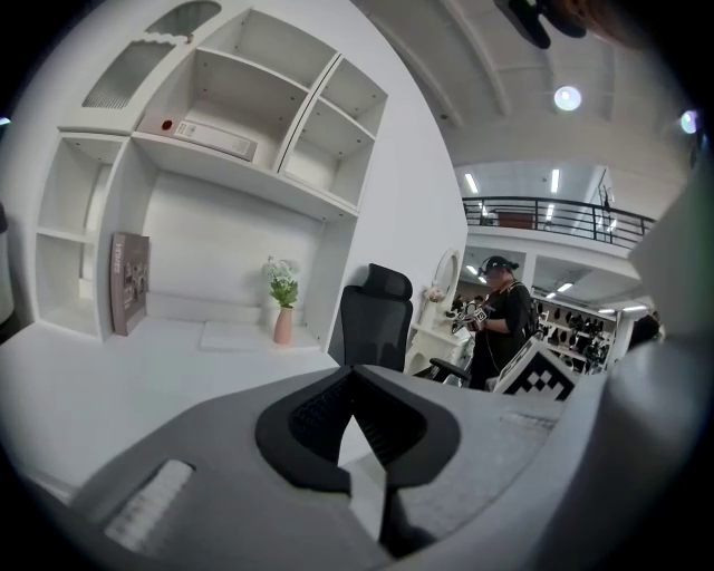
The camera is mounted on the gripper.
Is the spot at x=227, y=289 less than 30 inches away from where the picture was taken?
yes

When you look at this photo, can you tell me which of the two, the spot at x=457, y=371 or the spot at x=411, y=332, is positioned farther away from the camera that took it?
the spot at x=411, y=332

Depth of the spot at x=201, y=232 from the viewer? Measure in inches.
18.1 inches

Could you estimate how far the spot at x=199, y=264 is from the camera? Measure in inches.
18.7 inches

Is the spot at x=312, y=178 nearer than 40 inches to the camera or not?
yes

